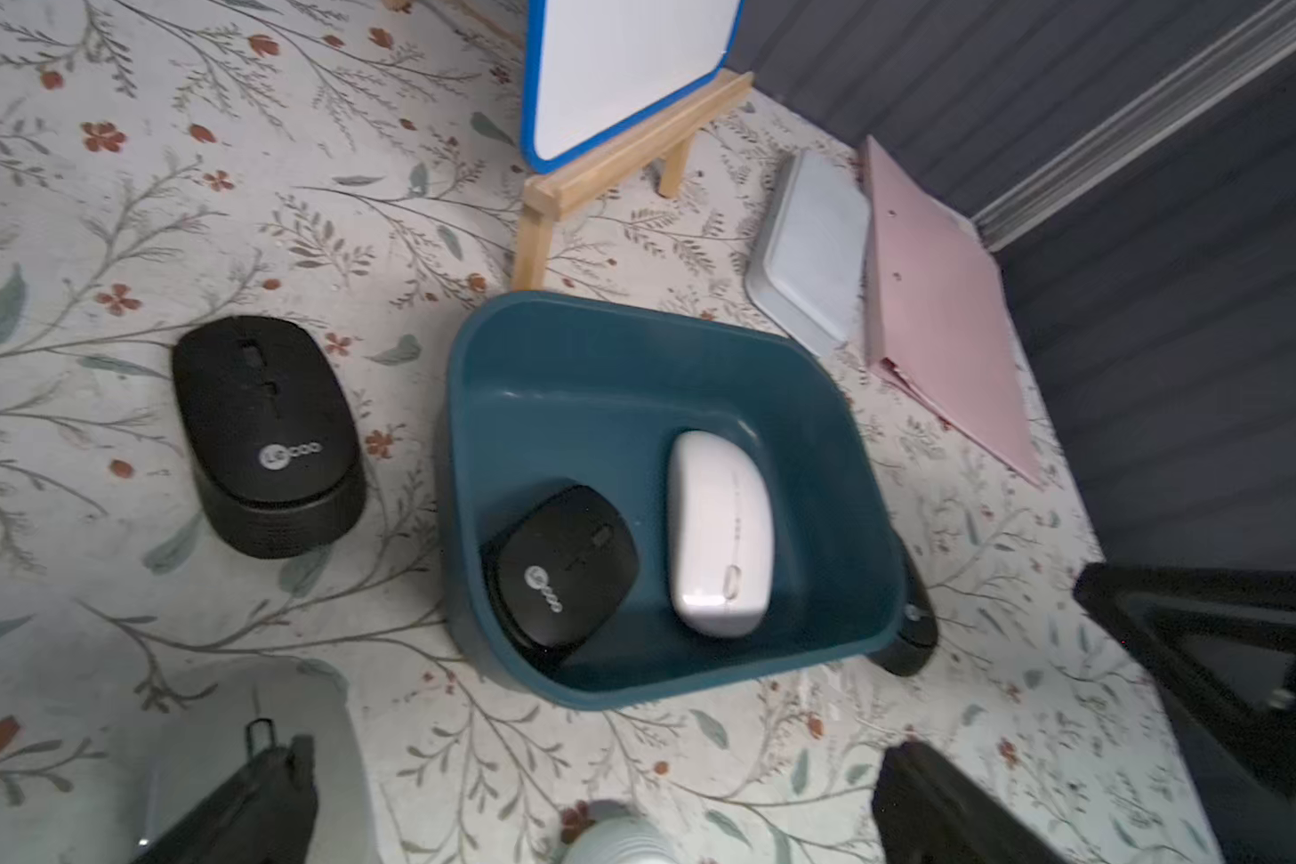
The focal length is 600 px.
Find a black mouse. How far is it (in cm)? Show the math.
Pixel: (270, 429)
Endpoints: (245, 316), (297, 553)
Apparent span = sqrt((297 - 245)^2 + (553 - 316)^2) = 243 px
Real span: about 9.6 cm
Depth = focal length * real span / apparent span = 600 * 9.6 / 243 = 23.7 cm
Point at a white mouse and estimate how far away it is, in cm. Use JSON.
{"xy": [715, 499], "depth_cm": 31.5}
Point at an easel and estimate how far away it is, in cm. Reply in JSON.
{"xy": [555, 192], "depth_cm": 27.0}
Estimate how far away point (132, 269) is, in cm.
25.1
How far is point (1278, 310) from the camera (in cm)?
56.8
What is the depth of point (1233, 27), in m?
0.60
